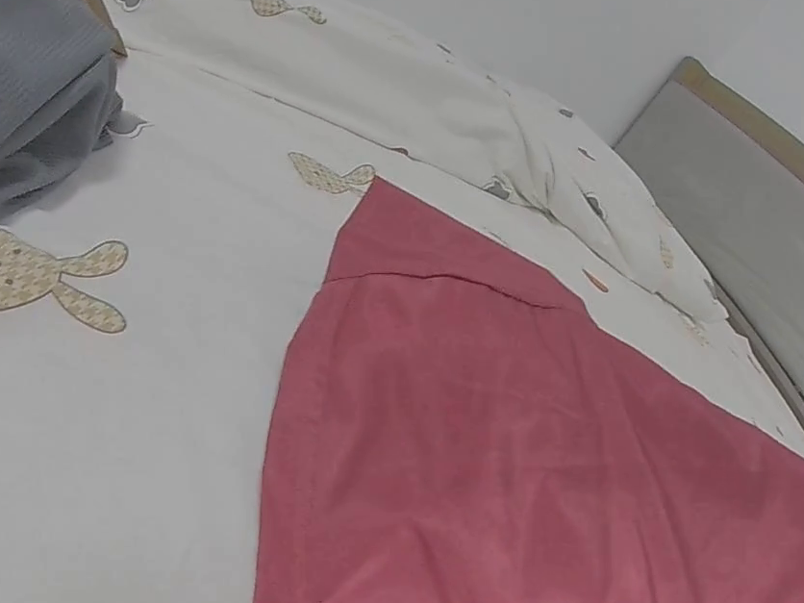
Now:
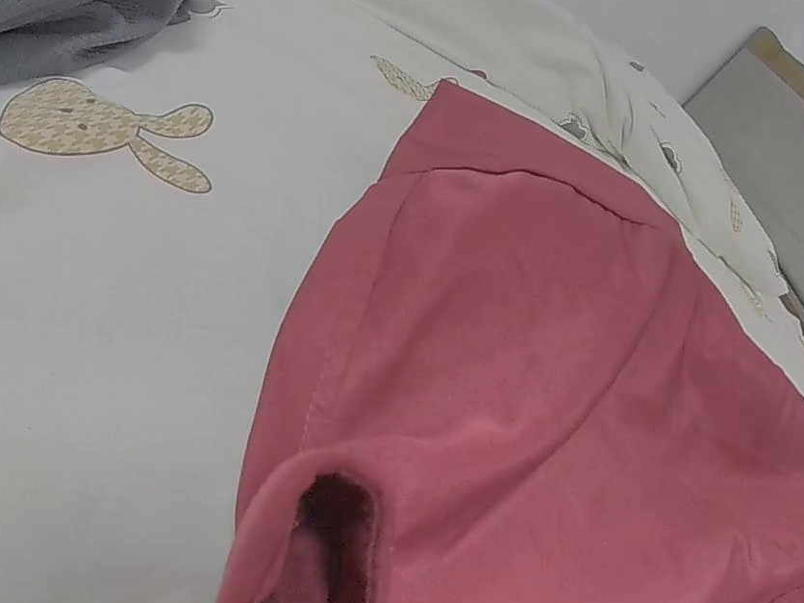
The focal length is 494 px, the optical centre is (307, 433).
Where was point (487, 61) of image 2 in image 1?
[407, 137]
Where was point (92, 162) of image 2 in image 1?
[20, 314]
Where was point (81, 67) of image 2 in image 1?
[8, 213]
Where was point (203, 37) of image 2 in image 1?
[125, 161]
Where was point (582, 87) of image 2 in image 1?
[503, 151]
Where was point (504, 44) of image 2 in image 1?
[423, 119]
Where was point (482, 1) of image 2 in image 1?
[399, 80]
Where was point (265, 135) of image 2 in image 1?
[178, 262]
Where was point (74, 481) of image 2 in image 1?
out of view
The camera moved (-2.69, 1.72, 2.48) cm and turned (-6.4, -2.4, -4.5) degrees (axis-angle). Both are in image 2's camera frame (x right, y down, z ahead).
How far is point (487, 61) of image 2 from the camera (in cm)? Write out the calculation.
In image 1: (407, 137)
Lens distortion: too large to triangulate
Depth ≈ 40.2 cm
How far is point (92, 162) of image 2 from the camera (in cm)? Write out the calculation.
In image 1: (20, 314)
Lens distortion: too large to triangulate
Depth ≈ 14.4 cm
